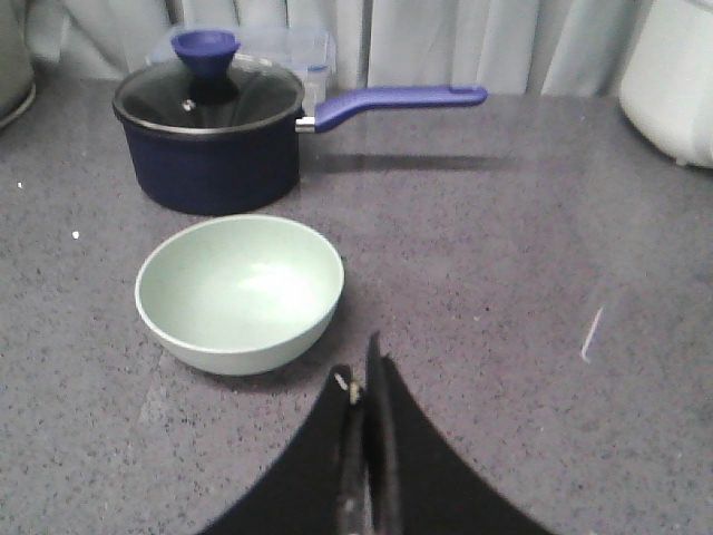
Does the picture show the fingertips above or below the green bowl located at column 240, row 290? In the picture, the fingertips are below the green bowl located at column 240, row 290.
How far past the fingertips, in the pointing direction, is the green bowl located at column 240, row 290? About 28.8 cm, forward only.
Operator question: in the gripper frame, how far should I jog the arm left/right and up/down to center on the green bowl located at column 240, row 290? Go 9.2 cm left and 10.3 cm down.
